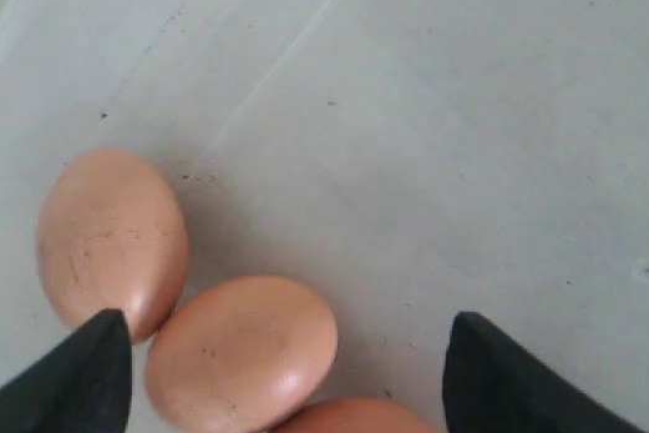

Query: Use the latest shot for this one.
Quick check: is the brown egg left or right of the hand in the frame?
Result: left
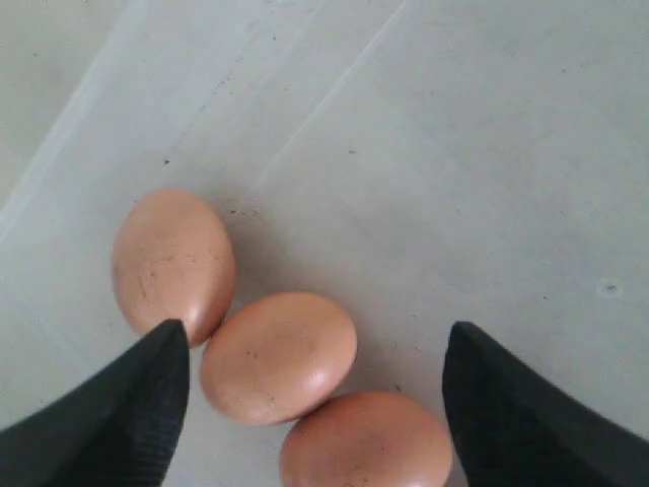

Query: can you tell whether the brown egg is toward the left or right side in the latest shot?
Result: left
